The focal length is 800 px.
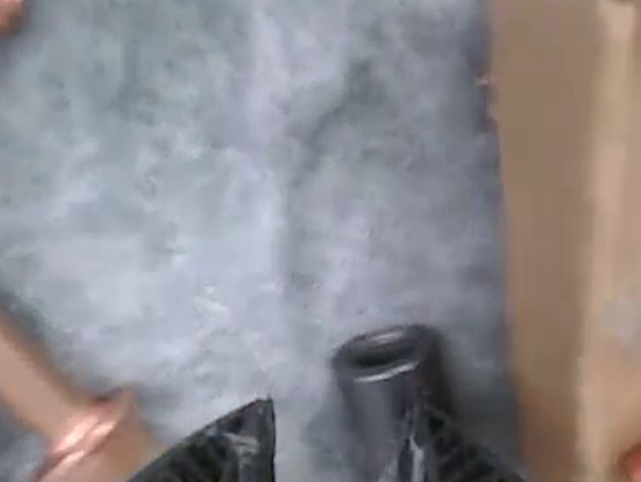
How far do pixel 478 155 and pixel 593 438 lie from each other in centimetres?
5.0

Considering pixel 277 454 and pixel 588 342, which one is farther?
pixel 277 454

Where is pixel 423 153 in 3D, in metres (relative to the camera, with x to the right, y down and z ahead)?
(0.017, -0.015, 0.135)

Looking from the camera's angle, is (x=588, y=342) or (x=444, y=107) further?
(x=444, y=107)

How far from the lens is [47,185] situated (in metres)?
0.128

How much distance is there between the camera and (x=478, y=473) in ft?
0.356

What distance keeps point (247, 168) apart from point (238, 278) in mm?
18

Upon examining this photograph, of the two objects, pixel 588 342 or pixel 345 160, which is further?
pixel 345 160

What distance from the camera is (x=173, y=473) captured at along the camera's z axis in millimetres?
106

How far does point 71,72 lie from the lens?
0.126 m

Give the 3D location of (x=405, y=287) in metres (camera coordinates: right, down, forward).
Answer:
(0.015, 0.008, 0.139)

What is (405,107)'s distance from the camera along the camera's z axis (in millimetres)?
133

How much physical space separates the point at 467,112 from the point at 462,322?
3.6cm

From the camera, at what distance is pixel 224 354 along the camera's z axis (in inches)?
5.34

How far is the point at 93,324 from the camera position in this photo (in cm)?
13.2

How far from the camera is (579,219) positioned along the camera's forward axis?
0.107m

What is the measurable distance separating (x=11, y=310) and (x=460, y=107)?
0.080 metres

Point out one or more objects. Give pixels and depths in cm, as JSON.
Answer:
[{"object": "upright sleeve", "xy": [380, 376], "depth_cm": 13.1}, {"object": "cardboard box", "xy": [563, 228], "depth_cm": 11.3}]
